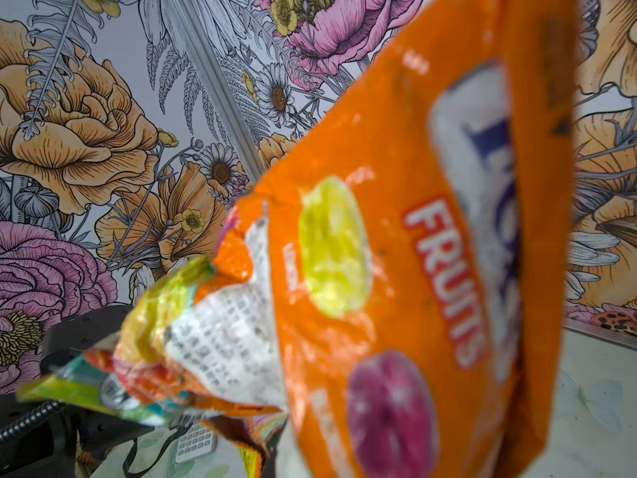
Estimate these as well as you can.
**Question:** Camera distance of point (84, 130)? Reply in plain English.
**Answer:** Seen from the camera, point (84, 130) lies at a depth of 53.1 cm.

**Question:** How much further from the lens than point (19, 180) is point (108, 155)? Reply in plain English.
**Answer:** The distance from the camera to point (108, 155) exceeds that to point (19, 180) by 8.3 cm.

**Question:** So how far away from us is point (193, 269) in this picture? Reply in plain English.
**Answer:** The distance from the camera to point (193, 269) is 7.9 cm.

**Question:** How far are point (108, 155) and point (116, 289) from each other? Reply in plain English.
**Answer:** A straight line from point (108, 155) to point (116, 289) would be 26.2 cm long.

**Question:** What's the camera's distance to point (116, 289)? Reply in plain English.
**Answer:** From where the picture was taken, point (116, 289) is about 60.8 cm away.

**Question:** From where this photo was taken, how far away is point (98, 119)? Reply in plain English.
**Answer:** The range from the camera to point (98, 119) is 54.3 cm.

